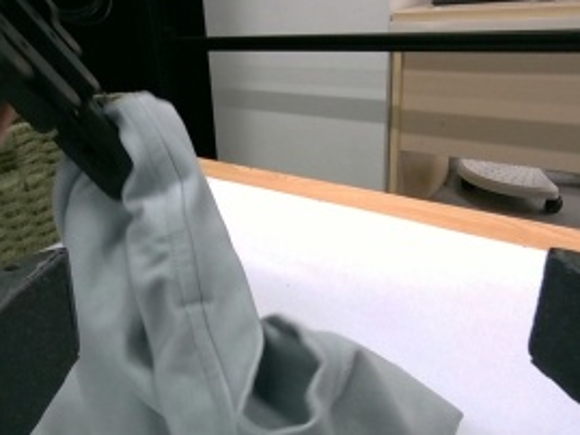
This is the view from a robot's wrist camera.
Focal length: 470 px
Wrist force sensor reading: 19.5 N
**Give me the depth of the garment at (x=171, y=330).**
17 cm.

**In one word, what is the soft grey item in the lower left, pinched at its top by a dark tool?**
Cloth

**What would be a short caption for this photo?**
Grey fabric lifted from a white table

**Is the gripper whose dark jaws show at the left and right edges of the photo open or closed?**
Wide open

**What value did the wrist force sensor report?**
The wrist force sensor reported 19.5 N.

